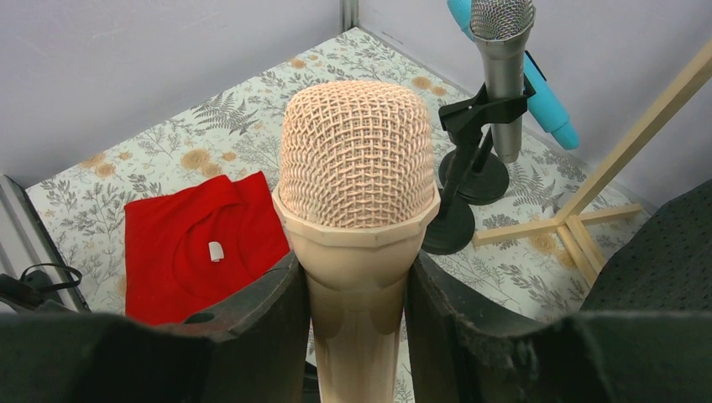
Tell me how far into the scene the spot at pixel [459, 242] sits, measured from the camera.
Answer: about 20.3 inches
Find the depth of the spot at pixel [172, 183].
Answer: about 22.5 inches
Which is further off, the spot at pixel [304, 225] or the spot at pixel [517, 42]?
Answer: the spot at pixel [517, 42]
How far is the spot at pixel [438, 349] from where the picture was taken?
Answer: about 2.8 inches
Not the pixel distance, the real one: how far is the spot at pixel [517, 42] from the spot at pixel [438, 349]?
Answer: about 11.0 inches
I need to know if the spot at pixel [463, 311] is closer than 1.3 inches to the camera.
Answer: no
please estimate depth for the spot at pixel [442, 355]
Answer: about 2.8 inches
